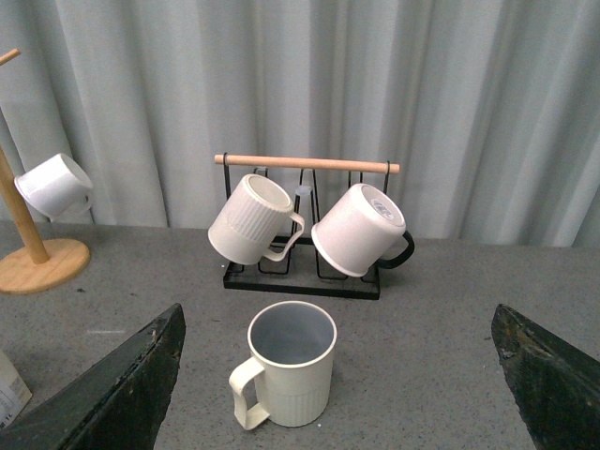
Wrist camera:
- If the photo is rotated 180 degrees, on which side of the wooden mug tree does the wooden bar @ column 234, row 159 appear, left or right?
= left
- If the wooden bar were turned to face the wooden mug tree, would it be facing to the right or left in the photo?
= left
